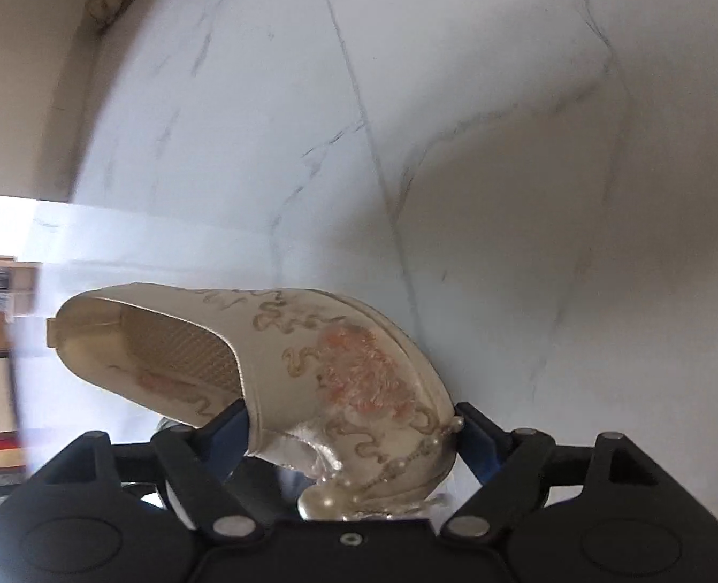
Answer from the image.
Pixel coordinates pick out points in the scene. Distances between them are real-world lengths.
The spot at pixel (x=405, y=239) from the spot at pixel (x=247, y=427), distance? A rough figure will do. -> 159 millimeters
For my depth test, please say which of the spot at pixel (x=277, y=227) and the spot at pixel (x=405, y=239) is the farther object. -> The spot at pixel (x=277, y=227)
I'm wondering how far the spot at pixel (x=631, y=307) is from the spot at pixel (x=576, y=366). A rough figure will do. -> 41 millimeters
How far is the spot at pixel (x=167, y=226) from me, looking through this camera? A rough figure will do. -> 419 millimeters
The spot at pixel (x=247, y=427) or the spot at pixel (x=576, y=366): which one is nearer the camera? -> The spot at pixel (x=247, y=427)
